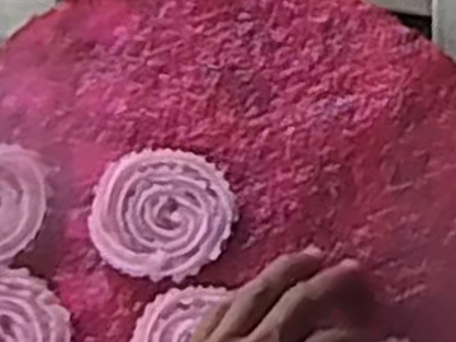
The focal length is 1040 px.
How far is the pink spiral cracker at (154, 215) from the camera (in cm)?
57.0
